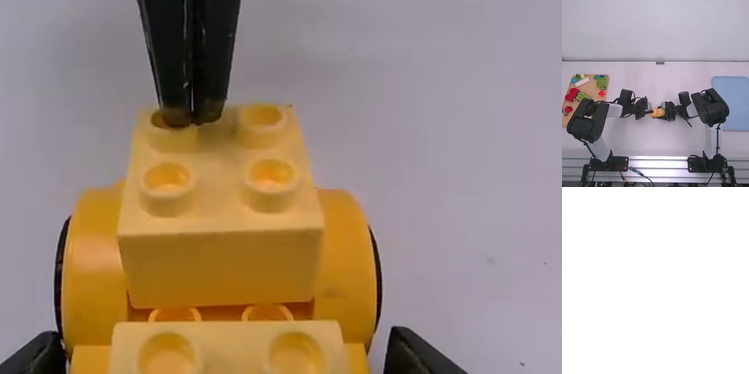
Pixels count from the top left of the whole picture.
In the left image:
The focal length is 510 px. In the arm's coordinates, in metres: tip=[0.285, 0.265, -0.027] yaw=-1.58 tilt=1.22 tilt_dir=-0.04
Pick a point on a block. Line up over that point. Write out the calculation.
Block: at (220, 252)
Where the gripper would land: (227, 358)
Offset right in the picture: about -0.003 m
Offset up in the picture: about 0.006 m
Picture right, in the arm's axes = (cos(yaw), sin(yaw)) = (cos(-1.58), sin(-1.58)) = (-0.009, -1.000)
Picture up, in the arm's axes = (-sin(yaw), cos(yaw)) = (1.000, -0.009)
Move = offset right * picture right + offset up * picture up = -0.003 * (-0.009, -1.000) + 0.006 * (1.000, -0.009) = (0.006, 0.003) m
Goal = tip + move = (0.285, 0.265) + (0.006, 0.003) = (0.291, 0.268) m
Length of the move = sqrt(0.006^2 + 0.003^2) = 0.007 m
Lined up to begin with (within 0.02 m)? 0.007 < 0.02, so yes
